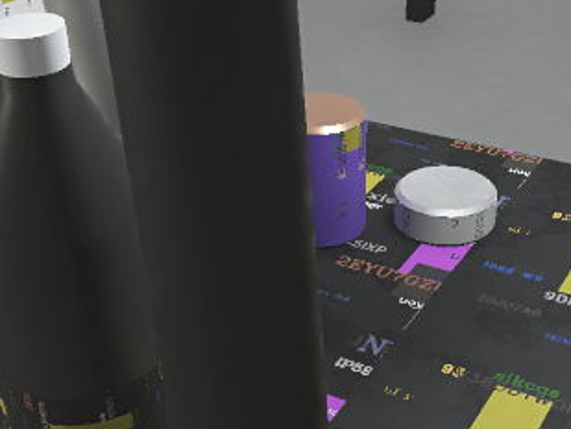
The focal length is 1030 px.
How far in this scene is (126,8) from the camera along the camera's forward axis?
23.4 cm

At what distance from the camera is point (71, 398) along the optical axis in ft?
1.503

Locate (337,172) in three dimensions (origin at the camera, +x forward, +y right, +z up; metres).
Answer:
(0.815, 0.041, 0.032)

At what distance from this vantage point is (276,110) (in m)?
0.247

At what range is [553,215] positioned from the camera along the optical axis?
887 mm

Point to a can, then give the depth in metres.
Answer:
[444, 206], 0.837 metres

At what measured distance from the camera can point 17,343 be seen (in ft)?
1.468

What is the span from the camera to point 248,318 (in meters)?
0.264

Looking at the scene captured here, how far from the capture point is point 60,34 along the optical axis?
1.361ft

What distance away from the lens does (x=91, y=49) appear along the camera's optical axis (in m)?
0.677
